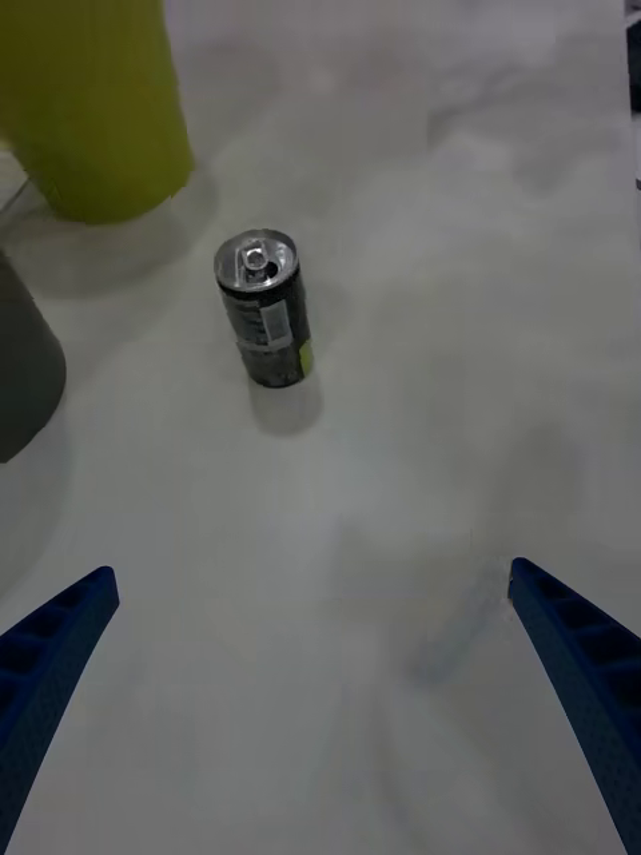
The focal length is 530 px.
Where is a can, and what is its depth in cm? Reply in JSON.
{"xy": [261, 286], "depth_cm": 30.6}
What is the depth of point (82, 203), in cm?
48.7
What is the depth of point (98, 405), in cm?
39.7
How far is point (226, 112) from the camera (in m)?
0.58
